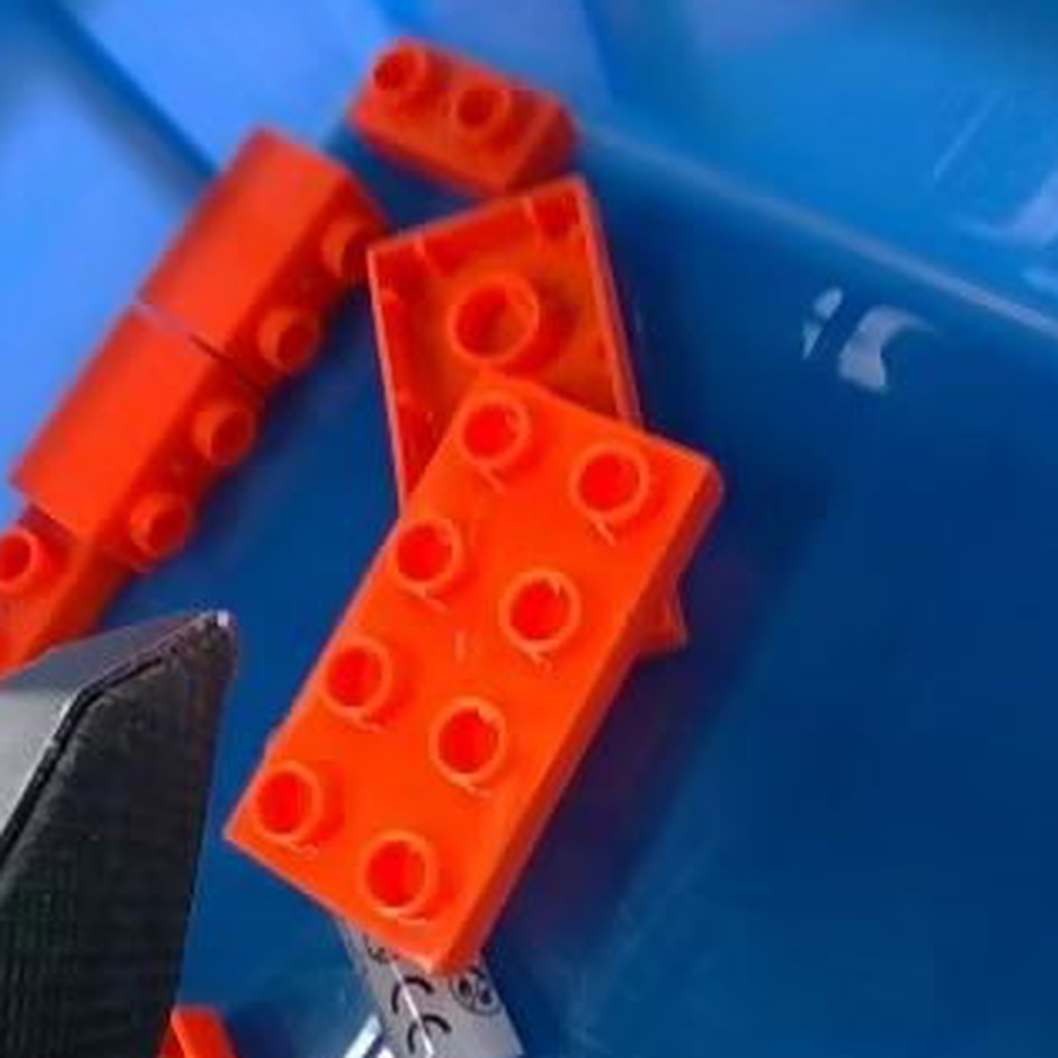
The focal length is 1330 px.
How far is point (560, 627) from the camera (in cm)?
13.9
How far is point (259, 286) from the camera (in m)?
0.173
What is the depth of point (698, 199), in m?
0.168
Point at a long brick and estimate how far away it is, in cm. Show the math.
Location: (473, 657)
Edges: (338, 914), (605, 415)
Size in pixels = √((605 − 338)² + (914 − 415)²) = 566 px
True size ≈ 6.0 cm
Depth = focal length × true size / size in pixels = 1330 × 6.0 / 566 = 14.1 cm
